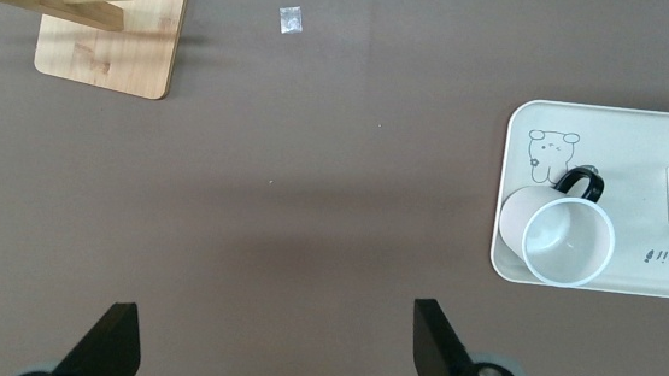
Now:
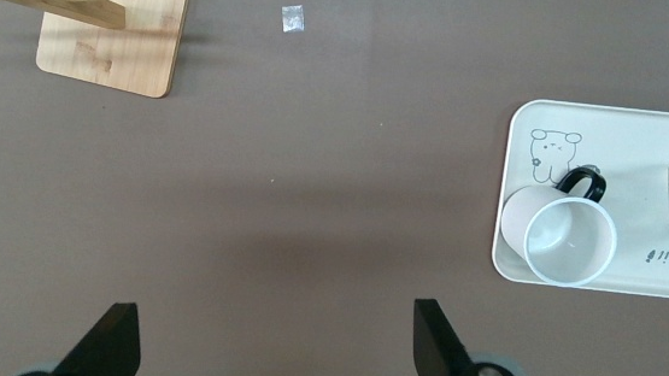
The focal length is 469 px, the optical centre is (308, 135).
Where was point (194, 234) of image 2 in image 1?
[193, 235]
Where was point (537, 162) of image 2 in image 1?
[535, 162]
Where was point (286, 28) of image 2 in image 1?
[284, 29]
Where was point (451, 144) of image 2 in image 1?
[449, 144]
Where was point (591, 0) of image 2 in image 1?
[588, 1]
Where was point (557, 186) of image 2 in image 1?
[555, 186]
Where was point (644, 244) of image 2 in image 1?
[642, 244]
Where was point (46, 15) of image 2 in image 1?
[44, 17]
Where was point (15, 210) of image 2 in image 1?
[13, 212]
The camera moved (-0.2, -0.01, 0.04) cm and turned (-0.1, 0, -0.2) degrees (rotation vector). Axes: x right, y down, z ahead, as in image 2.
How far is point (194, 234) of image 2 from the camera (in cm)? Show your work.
In image 1: (193, 235)
Lens distortion: small
Without the rotation = (193, 235) rotated by (0.1, 0, 0.2) degrees = (193, 234)
Shift in x = 193 - 194 = -1 px, too small to triangulate
Depth by eye ≈ 57.2 cm
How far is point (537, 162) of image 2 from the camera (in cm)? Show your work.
In image 1: (535, 162)
Lens distortion: small
Without the rotation = (535, 162) rotated by (0.1, 0, 0.2) degrees = (535, 162)
Shift in x = 535 - 537 = -2 px, too small to triangulate
Depth by eye ≈ 55.0 cm
